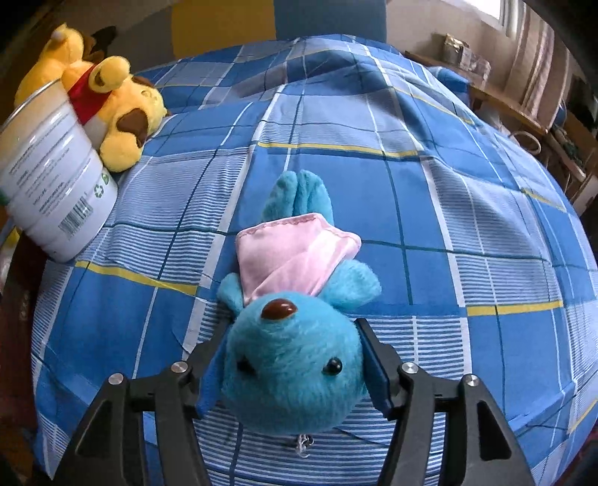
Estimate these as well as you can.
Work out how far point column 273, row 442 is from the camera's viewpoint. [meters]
0.092m.
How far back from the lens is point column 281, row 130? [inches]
8.9in.
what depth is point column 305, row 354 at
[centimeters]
7.8cm.
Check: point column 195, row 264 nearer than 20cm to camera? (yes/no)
Yes.
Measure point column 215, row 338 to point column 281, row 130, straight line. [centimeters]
22.3cm.
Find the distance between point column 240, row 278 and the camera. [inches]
4.9in.
